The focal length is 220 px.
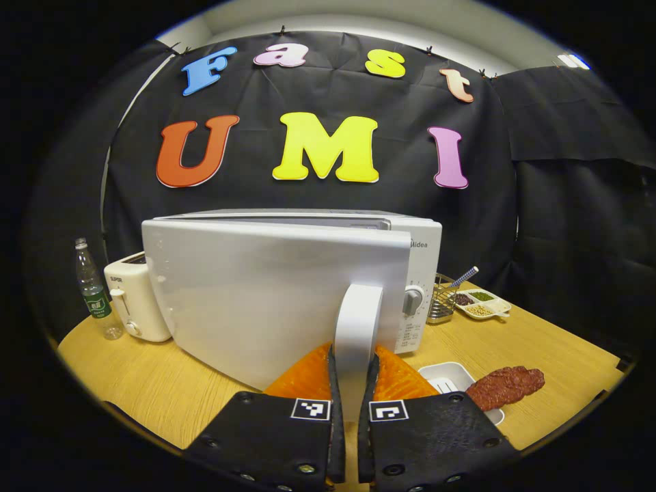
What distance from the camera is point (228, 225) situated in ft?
0.504

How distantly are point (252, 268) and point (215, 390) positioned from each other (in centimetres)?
21.8

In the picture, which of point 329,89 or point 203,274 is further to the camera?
point 329,89

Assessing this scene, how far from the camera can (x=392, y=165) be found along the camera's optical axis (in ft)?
2.181

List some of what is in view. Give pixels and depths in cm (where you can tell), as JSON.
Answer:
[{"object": "white dish", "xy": [445, 374], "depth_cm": 21.5}, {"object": "white microwave oven", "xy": [360, 273], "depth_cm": 13.5}, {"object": "table", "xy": [148, 390]}, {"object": "food", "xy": [505, 386]}, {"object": "white vertical handle", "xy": [356, 328], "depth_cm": 11.1}]

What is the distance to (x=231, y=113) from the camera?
0.568 m

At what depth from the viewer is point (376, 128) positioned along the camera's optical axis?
25.55 inches

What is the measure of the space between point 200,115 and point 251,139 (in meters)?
0.260

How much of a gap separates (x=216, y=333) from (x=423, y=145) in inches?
32.99

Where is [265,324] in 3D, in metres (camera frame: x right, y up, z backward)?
(-0.051, -0.070, -0.159)

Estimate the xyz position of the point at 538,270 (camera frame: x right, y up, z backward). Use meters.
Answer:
(0.915, -0.125, -0.621)

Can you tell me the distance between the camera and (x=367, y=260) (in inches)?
5.21

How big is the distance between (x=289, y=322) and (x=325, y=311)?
0.103ft

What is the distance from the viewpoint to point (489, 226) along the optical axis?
0.710 m

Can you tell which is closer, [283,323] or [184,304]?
[283,323]

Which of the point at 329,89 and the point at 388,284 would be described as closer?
the point at 388,284

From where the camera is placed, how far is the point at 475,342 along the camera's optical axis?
30.3cm

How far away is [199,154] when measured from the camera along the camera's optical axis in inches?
22.54
